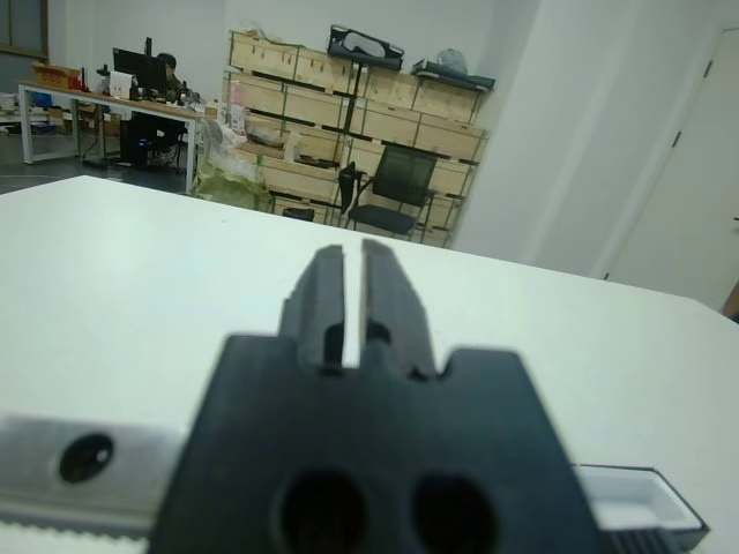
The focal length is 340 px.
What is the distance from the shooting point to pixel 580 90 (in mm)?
2181

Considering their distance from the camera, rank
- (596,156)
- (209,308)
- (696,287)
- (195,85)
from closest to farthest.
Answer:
(209,308)
(696,287)
(596,156)
(195,85)

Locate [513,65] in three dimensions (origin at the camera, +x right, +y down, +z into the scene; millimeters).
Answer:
(1083, -1443, 2278)

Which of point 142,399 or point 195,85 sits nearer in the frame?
point 142,399

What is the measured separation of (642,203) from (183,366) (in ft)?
9.830

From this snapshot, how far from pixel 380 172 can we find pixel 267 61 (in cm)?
141.7

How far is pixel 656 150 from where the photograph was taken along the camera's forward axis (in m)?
2.182

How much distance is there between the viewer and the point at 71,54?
357.4 cm

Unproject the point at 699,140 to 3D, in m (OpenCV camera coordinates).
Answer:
(2.041, -0.820, 1.927)

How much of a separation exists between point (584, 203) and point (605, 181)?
18.2cm

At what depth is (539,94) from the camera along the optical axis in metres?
2.244

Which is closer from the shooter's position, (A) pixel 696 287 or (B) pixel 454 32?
(A) pixel 696 287

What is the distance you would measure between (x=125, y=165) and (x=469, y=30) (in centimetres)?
361.1

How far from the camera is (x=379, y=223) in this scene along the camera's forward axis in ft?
7.939

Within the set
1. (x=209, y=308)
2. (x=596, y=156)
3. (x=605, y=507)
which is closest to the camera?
(x=605, y=507)

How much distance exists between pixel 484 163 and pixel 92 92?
136.30 inches

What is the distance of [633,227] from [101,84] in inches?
178.07

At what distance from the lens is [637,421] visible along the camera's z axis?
32.6cm

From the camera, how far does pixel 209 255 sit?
46.5 centimetres

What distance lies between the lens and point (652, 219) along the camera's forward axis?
2.146 metres

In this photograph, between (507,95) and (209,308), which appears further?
(507,95)

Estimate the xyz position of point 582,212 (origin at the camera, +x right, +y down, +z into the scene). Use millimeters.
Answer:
(1632, -471, 2408)

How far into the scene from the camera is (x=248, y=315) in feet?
1.169
